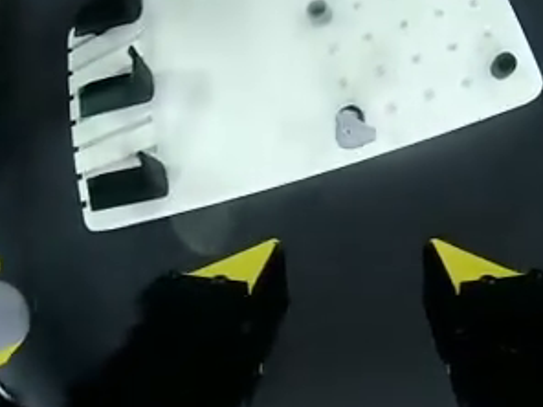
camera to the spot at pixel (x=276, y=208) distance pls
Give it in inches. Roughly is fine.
8in

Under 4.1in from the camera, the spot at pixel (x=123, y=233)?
Nope

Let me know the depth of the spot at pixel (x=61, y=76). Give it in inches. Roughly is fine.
11in

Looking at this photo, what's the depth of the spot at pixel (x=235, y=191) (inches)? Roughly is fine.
8in

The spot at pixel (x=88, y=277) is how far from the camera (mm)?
272mm

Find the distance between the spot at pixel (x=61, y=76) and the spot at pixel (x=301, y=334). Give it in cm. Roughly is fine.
26cm

